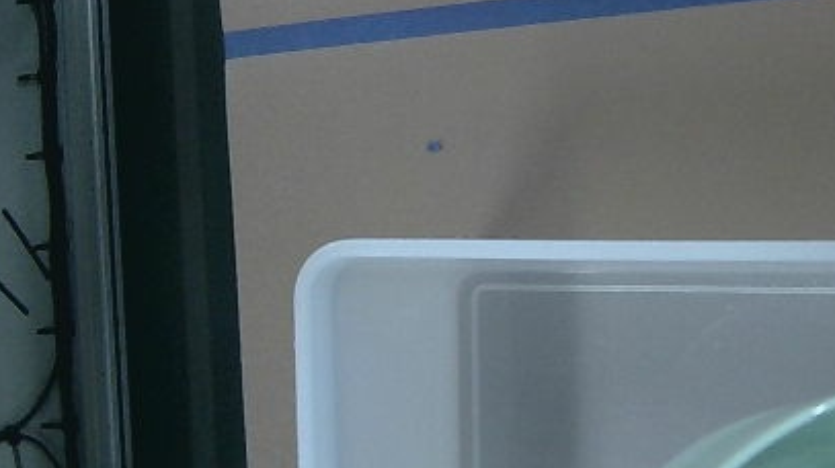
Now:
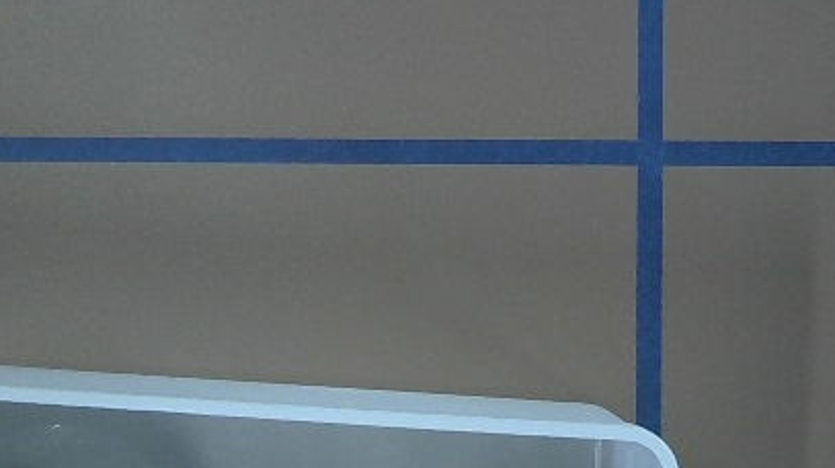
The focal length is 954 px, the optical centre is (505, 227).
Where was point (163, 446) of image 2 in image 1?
[831, 344]
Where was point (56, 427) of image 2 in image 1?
[690, 328]
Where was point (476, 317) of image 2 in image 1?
out of view
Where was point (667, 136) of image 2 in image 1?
out of view
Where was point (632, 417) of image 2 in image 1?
out of view
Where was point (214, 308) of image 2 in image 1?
out of view
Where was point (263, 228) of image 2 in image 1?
out of view
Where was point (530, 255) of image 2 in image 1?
out of view
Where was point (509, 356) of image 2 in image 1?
out of view
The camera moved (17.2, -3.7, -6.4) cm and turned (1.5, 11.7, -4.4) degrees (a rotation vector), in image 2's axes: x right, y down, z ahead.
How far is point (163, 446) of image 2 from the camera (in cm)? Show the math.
In image 1: (831, 344)
Lens distortion: small
Corrected for the turn = (831, 344) rotated by (-1.5, -11.7, 4.4) degrees = (616, 380)
Disparity in x = 616 - 163 = 453 px
Pixels from centre = 616 - 505 = 111 px
Depth = (focal length * move right - pixels from centre * move ahead) / disparity = (954 * 17.2 - 111 * (-6.4)) / 453 = (16408.8 - (-710.4)) / 453 = 17119.2 / 453 = 37.8 cm
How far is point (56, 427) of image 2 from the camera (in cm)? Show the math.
In image 1: (690, 328)
Lens distortion: small
Corrected for the turn = (690, 328) rotated by (-1.5, -11.7, 4.4) degrees = (484, 358)
Disparity in x = 484 - 56 = 428 px
Pixels from centre = 484 - 505 = -21 px
Depth = (focal length * move right - pixels from centre * move ahead) / disparity = (954 * 17.2 - (-21) * (-6.4)) / 428 = (16408.8 - 134.4) / 428 = 16274.4 / 428 = 38.0 cm
